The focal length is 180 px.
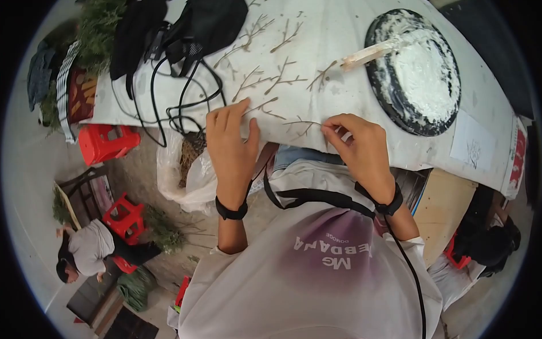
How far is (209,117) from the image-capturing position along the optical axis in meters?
0.273

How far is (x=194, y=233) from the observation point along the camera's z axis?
1492 mm

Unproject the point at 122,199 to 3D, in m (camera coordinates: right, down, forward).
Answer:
(-1.738, 0.363, 1.496)

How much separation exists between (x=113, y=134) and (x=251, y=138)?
1753mm

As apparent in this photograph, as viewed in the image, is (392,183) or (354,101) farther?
(354,101)

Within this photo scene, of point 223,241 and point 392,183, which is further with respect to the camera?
point 223,241

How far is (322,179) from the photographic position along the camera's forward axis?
0.417m

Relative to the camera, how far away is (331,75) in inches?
10.84

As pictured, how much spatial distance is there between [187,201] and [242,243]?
1.641 ft

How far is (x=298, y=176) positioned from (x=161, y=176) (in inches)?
24.20

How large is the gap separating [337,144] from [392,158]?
0.529ft

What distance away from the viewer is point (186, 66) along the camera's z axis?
0.286m

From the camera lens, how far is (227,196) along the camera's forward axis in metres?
0.292

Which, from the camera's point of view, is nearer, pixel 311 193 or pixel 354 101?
pixel 354 101

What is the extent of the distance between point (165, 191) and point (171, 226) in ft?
3.689

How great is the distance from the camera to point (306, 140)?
0.328m

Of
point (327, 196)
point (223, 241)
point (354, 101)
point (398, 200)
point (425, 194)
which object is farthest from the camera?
point (425, 194)

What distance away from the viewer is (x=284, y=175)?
44.5 cm

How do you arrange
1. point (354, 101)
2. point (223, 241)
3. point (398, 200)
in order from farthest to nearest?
1. point (223, 241)
2. point (354, 101)
3. point (398, 200)

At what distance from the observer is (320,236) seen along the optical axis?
275mm

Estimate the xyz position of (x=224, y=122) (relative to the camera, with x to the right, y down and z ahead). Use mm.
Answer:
(-73, -72, 262)

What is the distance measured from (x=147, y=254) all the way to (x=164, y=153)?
1844 mm

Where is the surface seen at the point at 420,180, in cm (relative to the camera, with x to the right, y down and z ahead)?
(108.5, 8.3, 93.1)
